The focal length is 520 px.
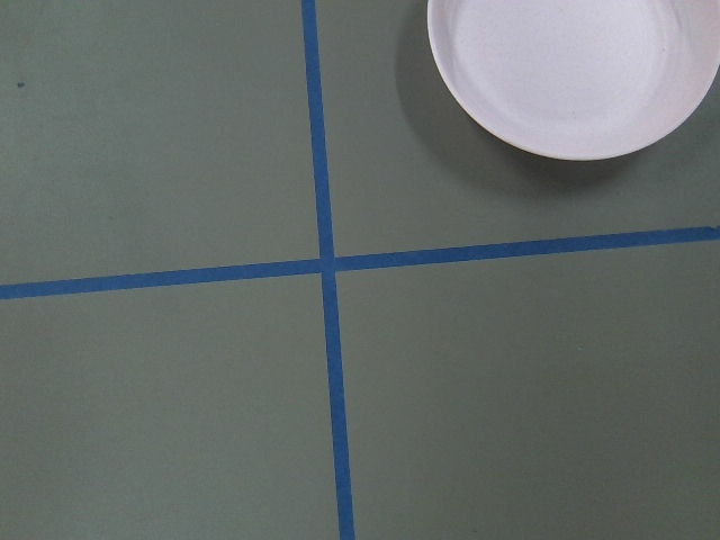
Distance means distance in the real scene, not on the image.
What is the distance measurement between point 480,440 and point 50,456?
0.29m

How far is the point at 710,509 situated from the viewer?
0.34 metres

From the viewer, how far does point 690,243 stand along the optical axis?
36.0 centimetres

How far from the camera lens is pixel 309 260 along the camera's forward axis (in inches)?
14.40

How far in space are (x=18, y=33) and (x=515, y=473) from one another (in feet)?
1.57

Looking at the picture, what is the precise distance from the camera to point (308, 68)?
0.38m

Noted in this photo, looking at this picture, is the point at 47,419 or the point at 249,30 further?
the point at 249,30

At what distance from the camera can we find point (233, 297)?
0.36 m

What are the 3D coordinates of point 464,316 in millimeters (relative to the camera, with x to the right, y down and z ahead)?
(72, 31, 359)

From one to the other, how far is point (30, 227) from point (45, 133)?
0.07m

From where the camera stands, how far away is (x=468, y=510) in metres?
0.35

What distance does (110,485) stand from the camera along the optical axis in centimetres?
35.4

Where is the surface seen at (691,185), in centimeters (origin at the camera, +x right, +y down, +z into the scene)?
(23.2, -6.1, 36.4)

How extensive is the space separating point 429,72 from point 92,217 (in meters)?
0.26

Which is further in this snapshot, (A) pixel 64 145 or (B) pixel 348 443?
(A) pixel 64 145

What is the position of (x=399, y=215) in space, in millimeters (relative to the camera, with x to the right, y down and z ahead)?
(28, -40, 367)

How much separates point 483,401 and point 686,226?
0.611 ft

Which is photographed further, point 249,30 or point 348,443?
point 249,30

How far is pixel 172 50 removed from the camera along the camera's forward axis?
0.38 metres

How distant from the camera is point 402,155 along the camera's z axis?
0.37m

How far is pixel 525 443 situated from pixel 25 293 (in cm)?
36.2
